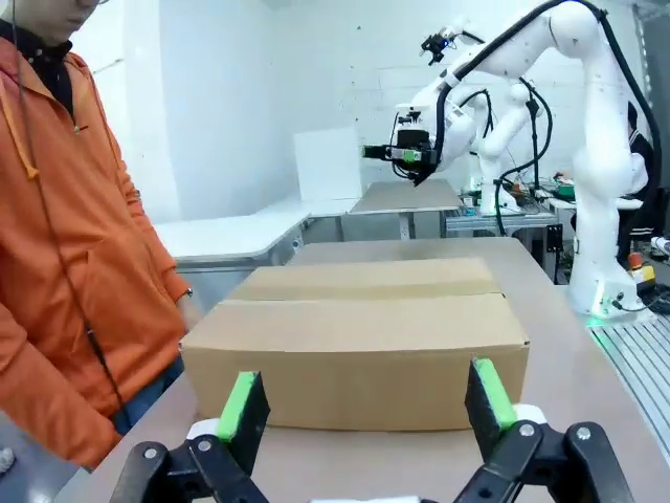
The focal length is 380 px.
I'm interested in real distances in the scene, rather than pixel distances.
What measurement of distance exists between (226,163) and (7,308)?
6.790ft

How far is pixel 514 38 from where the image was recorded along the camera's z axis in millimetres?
587

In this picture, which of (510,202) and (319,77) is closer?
(510,202)

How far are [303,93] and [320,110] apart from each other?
217mm

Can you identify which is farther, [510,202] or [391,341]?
[510,202]

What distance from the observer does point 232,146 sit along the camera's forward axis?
2.369 meters

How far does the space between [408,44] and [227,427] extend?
324.8cm

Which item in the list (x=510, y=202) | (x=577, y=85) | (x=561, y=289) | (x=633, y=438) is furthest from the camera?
(x=577, y=85)

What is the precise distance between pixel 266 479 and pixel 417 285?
0.912 feet

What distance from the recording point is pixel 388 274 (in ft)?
1.649

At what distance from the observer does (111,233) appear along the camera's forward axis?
472 mm

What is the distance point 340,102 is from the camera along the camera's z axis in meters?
3.002

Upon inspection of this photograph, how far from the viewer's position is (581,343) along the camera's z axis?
1.479ft

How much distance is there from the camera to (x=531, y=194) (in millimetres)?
2228

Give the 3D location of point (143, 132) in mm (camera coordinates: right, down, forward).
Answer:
(-963, -627, 1683)

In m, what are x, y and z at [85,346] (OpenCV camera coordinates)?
(-0.333, 0.119, 0.423)

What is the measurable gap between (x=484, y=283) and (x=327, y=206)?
5.738 feet

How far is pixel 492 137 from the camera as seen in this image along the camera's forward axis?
1841 millimetres

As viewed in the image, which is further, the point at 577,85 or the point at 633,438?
the point at 577,85

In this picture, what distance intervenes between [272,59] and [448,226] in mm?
2217

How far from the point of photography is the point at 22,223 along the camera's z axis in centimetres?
34.6

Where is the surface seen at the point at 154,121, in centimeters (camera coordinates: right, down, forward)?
(-89.2, -67.2, 165.4)

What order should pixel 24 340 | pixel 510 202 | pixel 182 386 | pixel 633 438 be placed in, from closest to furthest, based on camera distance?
pixel 633 438
pixel 24 340
pixel 182 386
pixel 510 202
